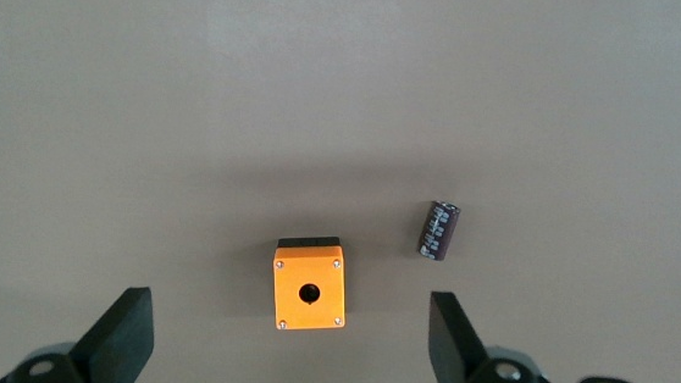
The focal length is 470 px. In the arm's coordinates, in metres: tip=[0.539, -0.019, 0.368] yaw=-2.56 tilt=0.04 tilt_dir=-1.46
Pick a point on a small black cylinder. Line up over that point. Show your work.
Small black cylinder: pixel (443, 215)
Spot straight below the gripper: (308, 157)
Gap right in the image ≈ 0.148 m
Gap up in the image ≈ -0.064 m
Image right, in the arm's axes = (cos(yaw), sin(yaw)) = (cos(-2.56), sin(-2.56)) = (-0.836, -0.549)
Image up, in the arm's axes = (-sin(yaw), cos(yaw)) = (0.549, -0.836)
Move = gap right × image right + gap up × image up = 0.148 × (-0.836, -0.549) + (-0.064) × (0.549, -0.836) = (-0.159, -0.028) m
Target = tip + move = (0.539, -0.019) + (-0.159, -0.028) = (0.380, -0.047) m
Distance to move = √((-0.159)² + (-0.028)²) = 0.161 m
Lined up already (within 0.02 m)? 0.161 ≥ 0.02, so no
